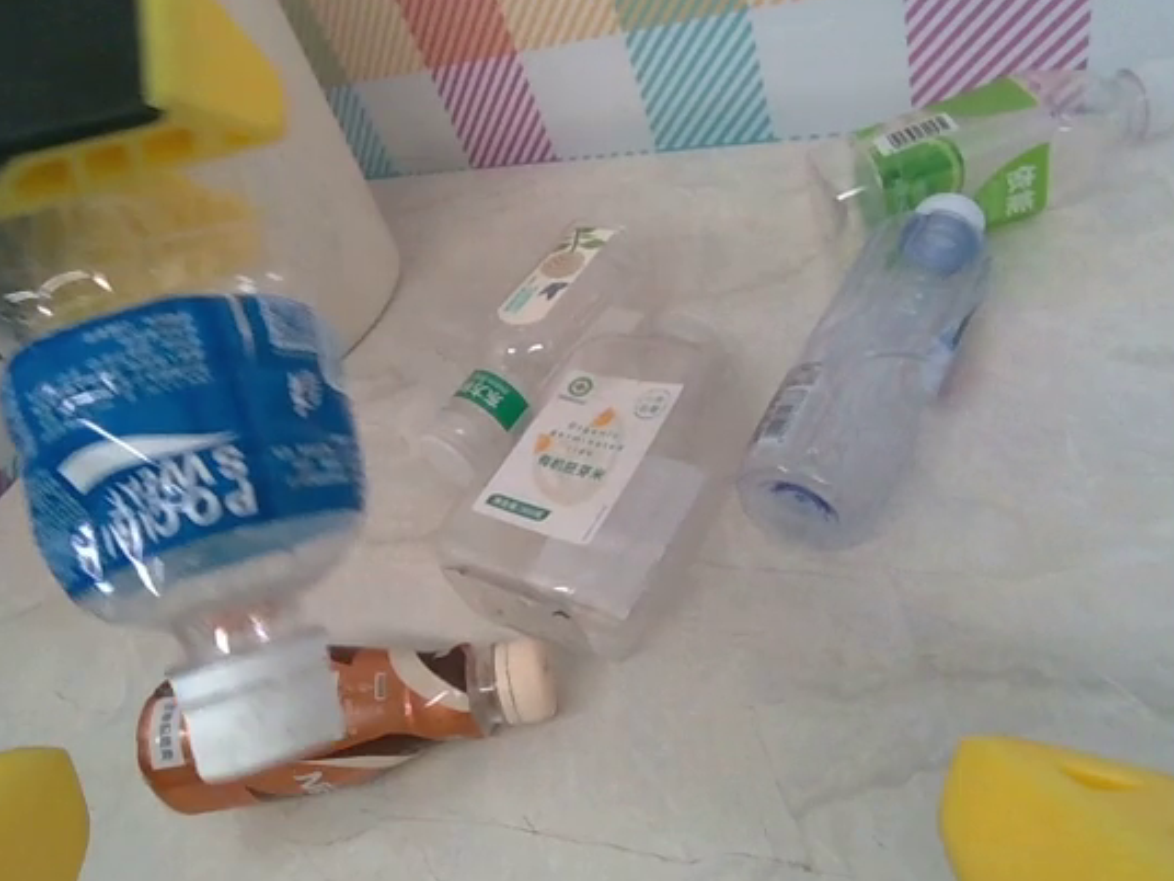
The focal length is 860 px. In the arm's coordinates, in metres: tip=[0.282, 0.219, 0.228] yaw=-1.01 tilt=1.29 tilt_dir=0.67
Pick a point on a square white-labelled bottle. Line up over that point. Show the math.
Square white-labelled bottle: pixel (605, 472)
Going straight down, the gripper lands: below the picture
Offset right in the picture: about -0.019 m
Offset up in the picture: about 0.208 m
Picture right, in the arm's axes = (cos(yaw), sin(yaw)) = (cos(-1.01), sin(-1.01)) = (0.532, -0.847)
Picture up, in the arm's axes = (-sin(yaw), cos(yaw)) = (0.847, 0.532)
Move = offset right * picture right + offset up * picture up = -0.019 * (0.532, -0.847) + 0.208 * (0.847, 0.532) = (0.166, 0.127) m
Target = tip + move = (0.282, 0.219) + (0.166, 0.127) = (0.448, 0.346) m
Distance to move = sqrt(0.166^2 + 0.127^2) = 0.209 m
Lined up already (within 0.02 m)? 0.209 >= 0.02, so no
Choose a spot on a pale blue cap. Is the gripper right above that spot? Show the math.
Pale blue cap: pixel (942, 233)
Going straight down, the gripper lands: below the picture
Offset right in the picture: about 0.145 m
Offset up in the picture: about 0.303 m
Picture right, in the arm's axes = (cos(yaw), sin(yaw)) = (cos(-1.01), sin(-1.01)) = (0.532, -0.847)
Picture up, in the arm's axes = (-sin(yaw), cos(yaw)) = (0.847, 0.532)
Move = offset right * picture right + offset up * picture up = 0.145 * (0.532, -0.847) + 0.303 * (0.847, 0.532) = (0.334, 0.038) m
Target = tip + move = (0.282, 0.219) + (0.334, 0.038) = (0.616, 0.257) m
Distance to move = sqrt(0.334^2 + 0.038^2) = 0.336 m
Lined up (within 0.02 m)? 0.336 >= 0.02, so no
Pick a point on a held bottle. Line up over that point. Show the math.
Held bottle: pixel (180, 472)
Going straight down, the gripper lands: below the picture
Offset right in the picture: about -0.060 m
Offset up in the picture: about 0.067 m
Picture right, in the arm's axes = (cos(yaw), sin(yaw)) = (cos(-1.01), sin(-1.01)) = (0.532, -0.847)
Picture up, in the arm's axes = (-sin(yaw), cos(yaw)) = (0.847, 0.532)
Move = offset right * picture right + offset up * picture up = -0.060 * (0.532, -0.847) + 0.067 * (0.847, 0.532) = (0.025, 0.086) m
Target = tip + move = (0.282, 0.219) + (0.025, 0.086) = (0.307, 0.305) m
Distance to move = sqrt(0.025^2 + 0.086^2) = 0.090 m
Lined up already (within 0.02 m)? 0.090 >= 0.02, so no
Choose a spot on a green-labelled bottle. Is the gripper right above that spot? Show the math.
Green-labelled bottle: pixel (967, 143)
Going straight down, the gripper lands: below the picture
Offset right in the picture: about 0.170 m
Offset up in the picture: about 0.341 m
Picture right, in the arm's axes = (cos(yaw), sin(yaw)) = (cos(-1.01), sin(-1.01)) = (0.532, -0.847)
Picture up, in the arm's axes = (-sin(yaw), cos(yaw)) = (0.847, 0.532)
Move = offset right * picture right + offset up * picture up = 0.170 * (0.532, -0.847) + 0.341 * (0.847, 0.532) = (0.379, 0.037) m
Target = tip + move = (0.282, 0.219) + (0.379, 0.037) = (0.661, 0.256) m
Distance to move = sqrt(0.379^2 + 0.037^2) = 0.381 m
Lined up (within 0.02 m)? 0.381 >= 0.02, so no
